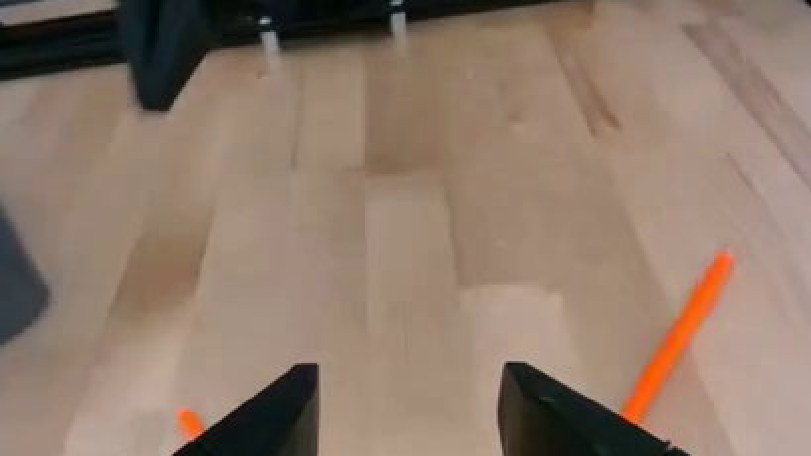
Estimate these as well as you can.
Query: How far does the TCP still need to travel forward to reach the level of the orange pencil near (712, 284)?
Result: 0.186m
Query: Could you tell me how far to the left or right the orange pencil near (712, 284) is from the fingers?
Result: 0.157m to the right
